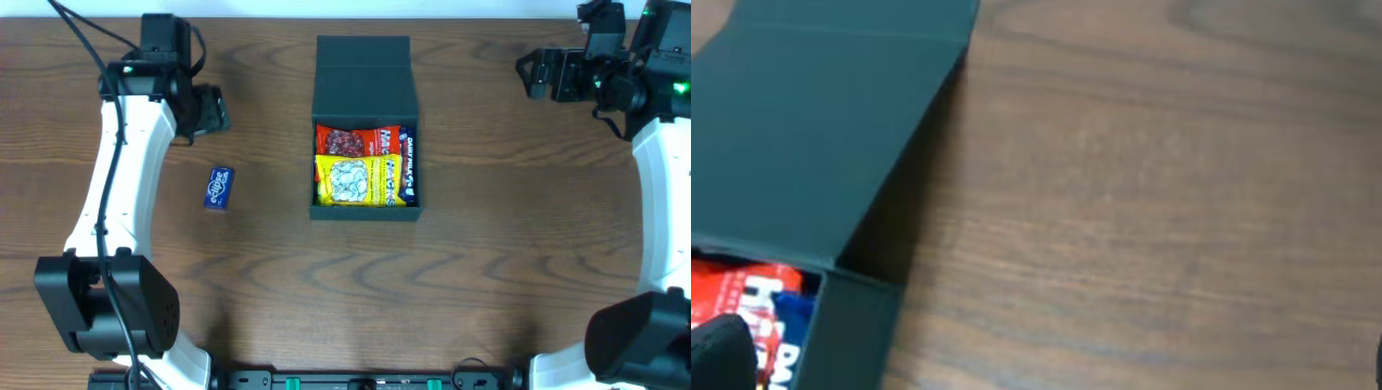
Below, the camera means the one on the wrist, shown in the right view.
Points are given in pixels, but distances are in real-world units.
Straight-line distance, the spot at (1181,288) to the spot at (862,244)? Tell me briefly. I'd say 0.196 m.
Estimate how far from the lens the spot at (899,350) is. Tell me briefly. Looks like 0.386 m.
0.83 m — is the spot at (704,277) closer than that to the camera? Yes.
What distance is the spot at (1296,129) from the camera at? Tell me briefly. Close to 0.358 m.
